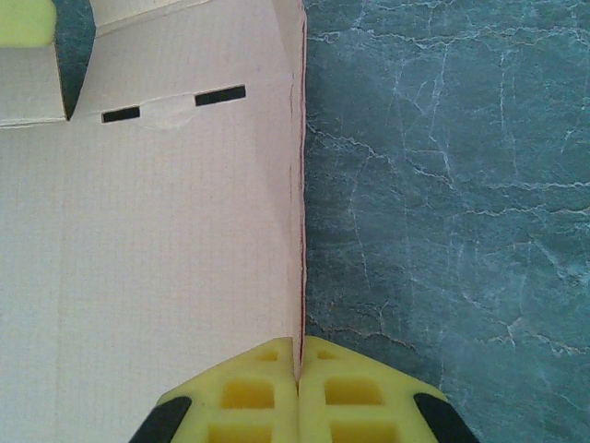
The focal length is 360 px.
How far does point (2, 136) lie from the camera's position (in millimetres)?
134

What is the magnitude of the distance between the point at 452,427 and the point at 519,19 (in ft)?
0.512

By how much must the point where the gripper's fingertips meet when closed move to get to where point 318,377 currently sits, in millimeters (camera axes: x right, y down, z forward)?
(3, -4, -23)

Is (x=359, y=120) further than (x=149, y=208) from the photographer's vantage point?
Yes

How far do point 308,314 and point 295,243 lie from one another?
3.8 cm

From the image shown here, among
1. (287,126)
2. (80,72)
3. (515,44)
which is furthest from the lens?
(80,72)

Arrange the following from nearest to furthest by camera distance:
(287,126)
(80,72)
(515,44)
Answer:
(287,126) < (515,44) < (80,72)

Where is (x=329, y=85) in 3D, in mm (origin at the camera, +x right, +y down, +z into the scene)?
(13, -56, 152)

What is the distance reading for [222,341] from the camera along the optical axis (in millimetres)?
111

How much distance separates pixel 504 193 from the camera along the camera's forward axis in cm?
13.1

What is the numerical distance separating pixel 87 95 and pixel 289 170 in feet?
0.279

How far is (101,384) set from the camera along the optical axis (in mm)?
118

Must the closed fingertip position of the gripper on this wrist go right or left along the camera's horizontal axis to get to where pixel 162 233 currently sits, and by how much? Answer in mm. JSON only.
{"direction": "left", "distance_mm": 45}

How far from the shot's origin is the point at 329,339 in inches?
5.21

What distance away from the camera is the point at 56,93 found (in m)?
0.129

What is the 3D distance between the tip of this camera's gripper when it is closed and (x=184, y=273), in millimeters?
47

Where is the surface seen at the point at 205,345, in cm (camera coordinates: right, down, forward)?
(-2.9, 4.0, 11.2)

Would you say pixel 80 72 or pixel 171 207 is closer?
pixel 171 207

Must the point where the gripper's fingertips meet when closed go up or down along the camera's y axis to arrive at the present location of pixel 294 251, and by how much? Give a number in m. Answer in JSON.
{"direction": "up", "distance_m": 0.025}

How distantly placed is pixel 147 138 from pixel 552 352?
0.155m

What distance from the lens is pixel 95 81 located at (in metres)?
0.134

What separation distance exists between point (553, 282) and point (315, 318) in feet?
0.274

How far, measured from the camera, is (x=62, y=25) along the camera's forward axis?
7.32 inches

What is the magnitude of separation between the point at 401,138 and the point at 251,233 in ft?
0.237

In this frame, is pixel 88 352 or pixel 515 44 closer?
pixel 88 352

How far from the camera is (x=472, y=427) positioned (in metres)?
0.119

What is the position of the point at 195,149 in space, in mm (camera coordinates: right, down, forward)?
(-34, -23, 119)
